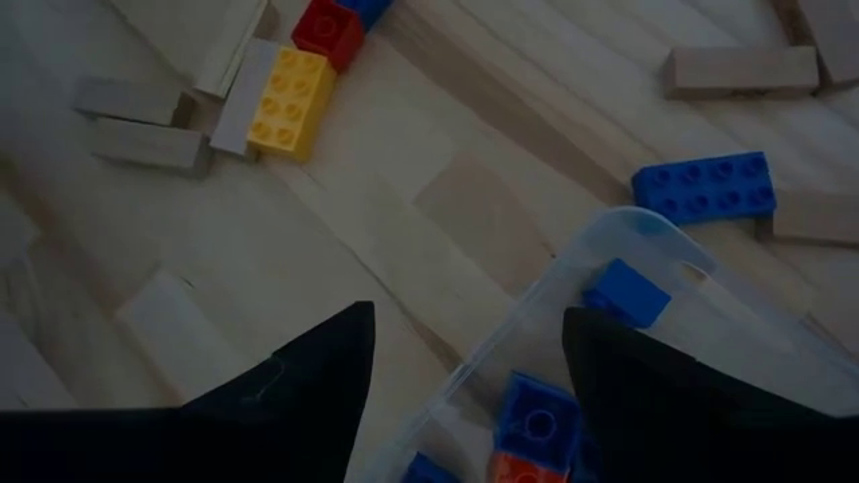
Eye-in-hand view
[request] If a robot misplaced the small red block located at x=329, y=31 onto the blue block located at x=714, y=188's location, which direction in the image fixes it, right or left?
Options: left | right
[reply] left
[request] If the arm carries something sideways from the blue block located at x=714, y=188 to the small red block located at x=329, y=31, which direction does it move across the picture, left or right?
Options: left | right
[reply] left
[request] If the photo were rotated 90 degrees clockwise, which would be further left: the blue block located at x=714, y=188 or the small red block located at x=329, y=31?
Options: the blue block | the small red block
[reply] the blue block
